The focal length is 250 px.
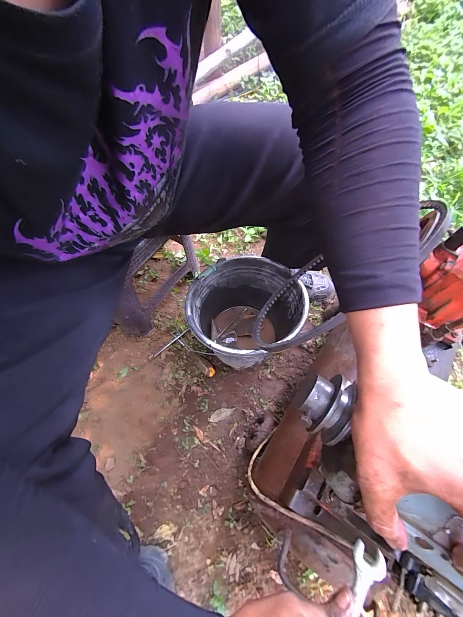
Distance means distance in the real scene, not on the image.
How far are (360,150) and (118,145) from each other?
19.5 centimetres

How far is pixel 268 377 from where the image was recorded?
2.330ft

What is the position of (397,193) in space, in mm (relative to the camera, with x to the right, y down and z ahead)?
(124, -86, 188)

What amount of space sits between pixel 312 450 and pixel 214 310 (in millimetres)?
509

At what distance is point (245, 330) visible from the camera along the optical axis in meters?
0.75

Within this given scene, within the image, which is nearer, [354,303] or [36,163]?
[36,163]

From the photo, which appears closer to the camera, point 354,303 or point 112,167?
point 354,303

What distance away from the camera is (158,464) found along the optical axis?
0.60 m

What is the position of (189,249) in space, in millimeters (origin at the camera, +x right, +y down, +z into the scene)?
(-120, -169, 720)

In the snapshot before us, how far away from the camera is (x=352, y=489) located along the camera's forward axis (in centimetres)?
22.7

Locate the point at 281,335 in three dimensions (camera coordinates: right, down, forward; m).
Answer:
(0.146, 0.077, 0.735)

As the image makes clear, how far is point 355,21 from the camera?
0.540ft

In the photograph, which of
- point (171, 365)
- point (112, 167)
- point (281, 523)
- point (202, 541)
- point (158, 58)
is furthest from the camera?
point (171, 365)

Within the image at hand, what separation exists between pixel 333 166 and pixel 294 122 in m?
0.08

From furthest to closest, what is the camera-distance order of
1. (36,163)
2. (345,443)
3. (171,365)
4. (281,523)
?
1. (171,365)
2. (281,523)
3. (345,443)
4. (36,163)

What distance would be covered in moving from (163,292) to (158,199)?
0.43m

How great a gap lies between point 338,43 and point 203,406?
2.232ft

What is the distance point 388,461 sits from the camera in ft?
0.60

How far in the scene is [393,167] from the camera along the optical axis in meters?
0.19

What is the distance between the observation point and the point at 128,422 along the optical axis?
0.65 metres

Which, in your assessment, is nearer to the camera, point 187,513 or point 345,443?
point 345,443

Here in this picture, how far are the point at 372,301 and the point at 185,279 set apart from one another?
2.250 feet

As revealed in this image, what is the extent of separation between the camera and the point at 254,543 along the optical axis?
54.3cm
